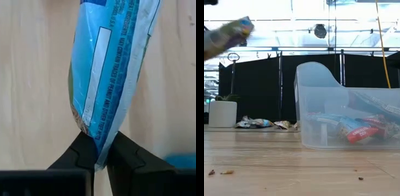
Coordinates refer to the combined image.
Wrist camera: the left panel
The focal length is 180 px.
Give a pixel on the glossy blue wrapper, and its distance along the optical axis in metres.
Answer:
(109, 71), 0.073 metres

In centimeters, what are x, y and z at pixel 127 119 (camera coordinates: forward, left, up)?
(21.7, -3.4, -2.7)

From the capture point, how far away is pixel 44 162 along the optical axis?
0.656ft

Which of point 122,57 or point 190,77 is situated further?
point 190,77

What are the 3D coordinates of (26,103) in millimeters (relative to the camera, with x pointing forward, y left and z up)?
(204, 86, -7)

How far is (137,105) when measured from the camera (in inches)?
8.69

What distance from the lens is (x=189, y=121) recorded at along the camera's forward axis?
0.227 m

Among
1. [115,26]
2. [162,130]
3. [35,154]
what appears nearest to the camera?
[115,26]

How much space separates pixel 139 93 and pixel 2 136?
0.173 metres

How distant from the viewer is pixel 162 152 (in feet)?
0.717

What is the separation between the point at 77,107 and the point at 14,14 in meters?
0.197

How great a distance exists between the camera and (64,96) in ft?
0.692

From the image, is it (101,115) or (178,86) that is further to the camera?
(178,86)

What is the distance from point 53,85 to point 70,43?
0.189 feet

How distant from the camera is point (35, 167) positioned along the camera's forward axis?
0.650 ft

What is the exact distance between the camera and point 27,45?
0.213 m

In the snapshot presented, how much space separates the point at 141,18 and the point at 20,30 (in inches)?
7.65

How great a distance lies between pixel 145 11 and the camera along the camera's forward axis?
66mm
